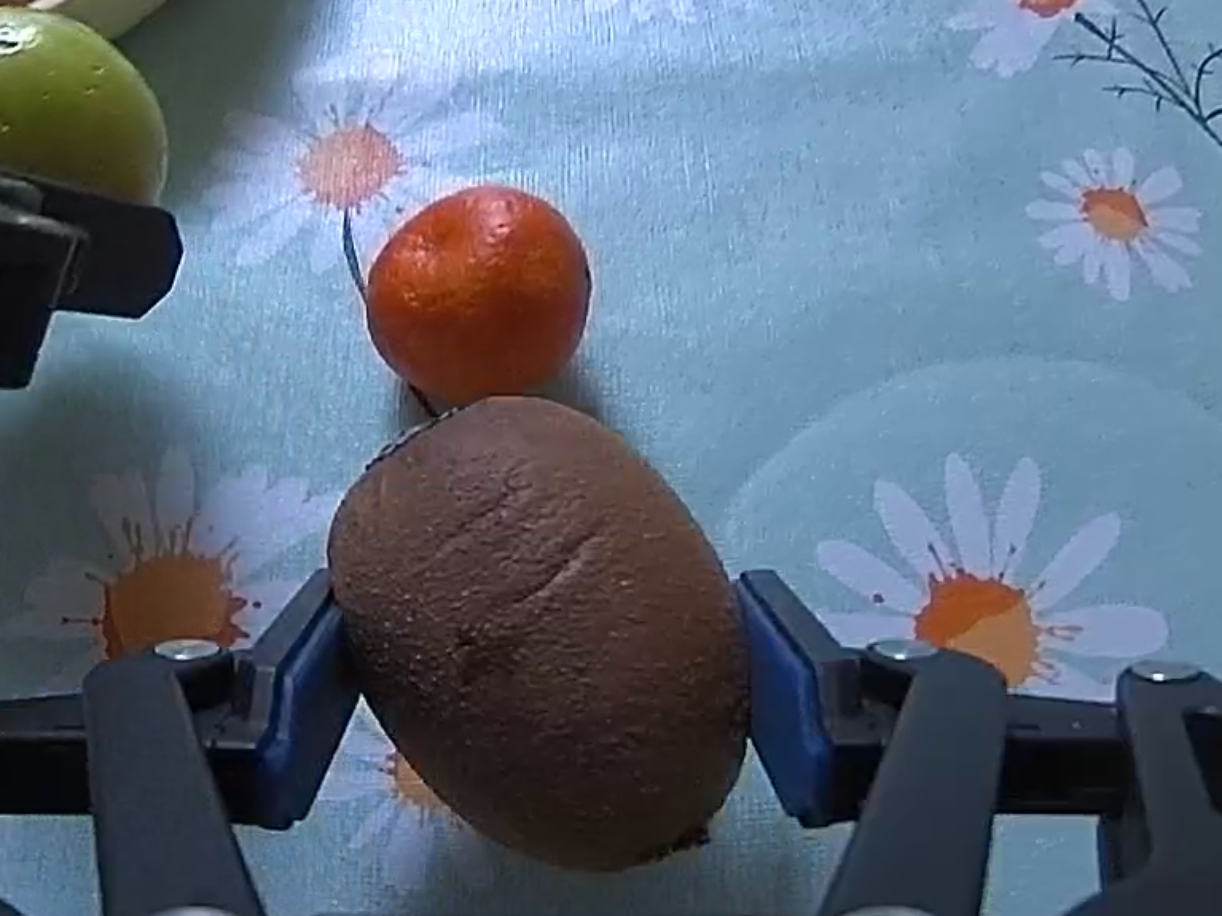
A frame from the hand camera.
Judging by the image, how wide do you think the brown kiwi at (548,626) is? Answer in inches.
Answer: Roughly 1.6 in.
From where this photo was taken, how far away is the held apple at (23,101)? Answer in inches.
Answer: Roughly 6.9 in.
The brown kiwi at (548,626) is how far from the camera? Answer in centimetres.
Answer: Roughly 11.9 cm.
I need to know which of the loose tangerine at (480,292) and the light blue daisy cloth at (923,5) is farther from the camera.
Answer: The light blue daisy cloth.
